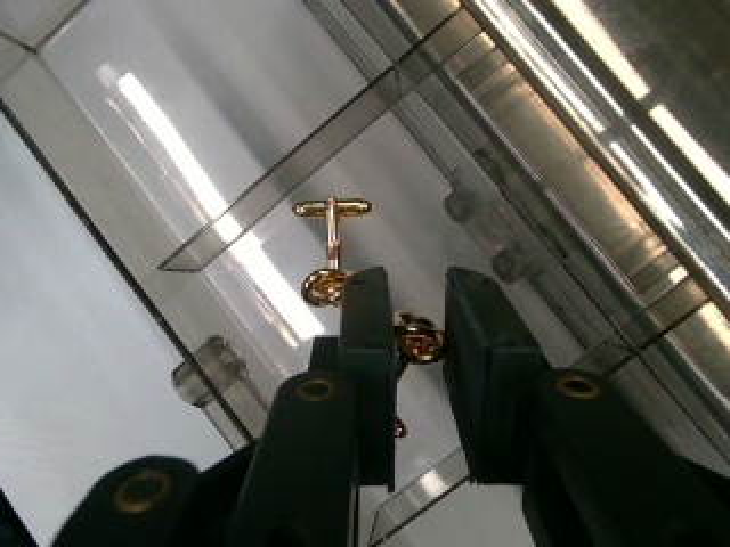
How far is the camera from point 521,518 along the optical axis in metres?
0.176

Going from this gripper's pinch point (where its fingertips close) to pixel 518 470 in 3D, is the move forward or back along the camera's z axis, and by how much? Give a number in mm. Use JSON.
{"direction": "back", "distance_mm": 36}

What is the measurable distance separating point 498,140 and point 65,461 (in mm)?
205

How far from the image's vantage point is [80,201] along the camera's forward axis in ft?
0.316

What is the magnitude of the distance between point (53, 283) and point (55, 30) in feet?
0.334

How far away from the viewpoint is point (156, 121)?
19.5cm

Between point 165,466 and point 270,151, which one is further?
point 270,151

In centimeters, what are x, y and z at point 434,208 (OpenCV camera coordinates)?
(2.6, -2.4, 18.1)

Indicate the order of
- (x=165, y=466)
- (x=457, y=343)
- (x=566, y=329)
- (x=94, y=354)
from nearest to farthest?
(x=165, y=466) < (x=457, y=343) < (x=566, y=329) < (x=94, y=354)

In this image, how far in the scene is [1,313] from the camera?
20.0cm

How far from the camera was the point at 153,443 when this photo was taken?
0.629 ft

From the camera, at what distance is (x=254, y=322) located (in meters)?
0.189

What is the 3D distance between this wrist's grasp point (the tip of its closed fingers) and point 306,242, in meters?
0.084

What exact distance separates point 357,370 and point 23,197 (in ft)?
0.622

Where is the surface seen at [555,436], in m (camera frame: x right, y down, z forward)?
(0.024, 0.020, 0.062)

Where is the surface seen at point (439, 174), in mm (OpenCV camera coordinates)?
(27, -36, 181)

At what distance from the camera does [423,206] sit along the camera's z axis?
0.182 m

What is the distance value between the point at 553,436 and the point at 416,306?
0.120 meters

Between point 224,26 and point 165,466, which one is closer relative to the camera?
point 165,466

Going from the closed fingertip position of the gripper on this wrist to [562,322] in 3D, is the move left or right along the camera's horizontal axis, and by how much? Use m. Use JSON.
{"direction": "right", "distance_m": 0.059}

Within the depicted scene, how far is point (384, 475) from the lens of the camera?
0.254 ft

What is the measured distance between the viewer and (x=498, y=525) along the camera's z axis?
17.7 centimetres

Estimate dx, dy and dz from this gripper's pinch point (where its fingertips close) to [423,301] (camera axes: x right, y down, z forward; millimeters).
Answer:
(11, 4, 70)

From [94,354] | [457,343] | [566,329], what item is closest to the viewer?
[457,343]

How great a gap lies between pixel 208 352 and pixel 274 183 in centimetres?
3.7

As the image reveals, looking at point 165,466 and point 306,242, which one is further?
point 306,242

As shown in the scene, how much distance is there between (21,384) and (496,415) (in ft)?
0.656
